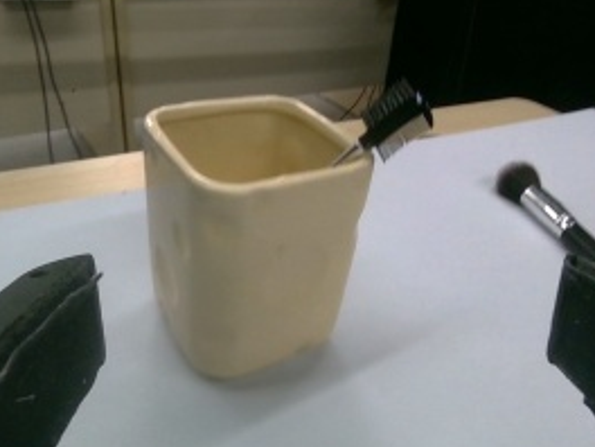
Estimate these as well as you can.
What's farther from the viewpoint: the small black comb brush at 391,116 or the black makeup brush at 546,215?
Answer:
The black makeup brush
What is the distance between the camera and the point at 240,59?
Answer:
Approx. 156.8 cm
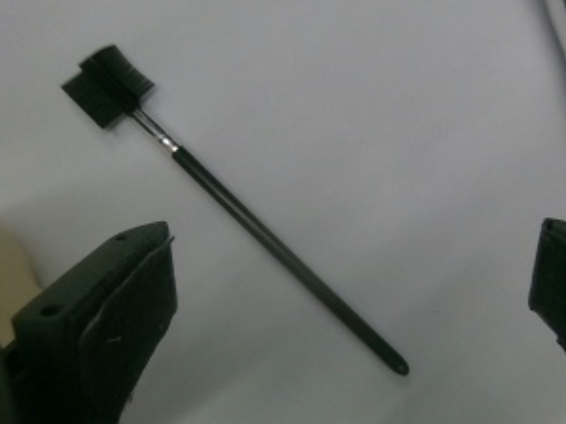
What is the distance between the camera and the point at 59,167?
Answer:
Approx. 15.3 cm
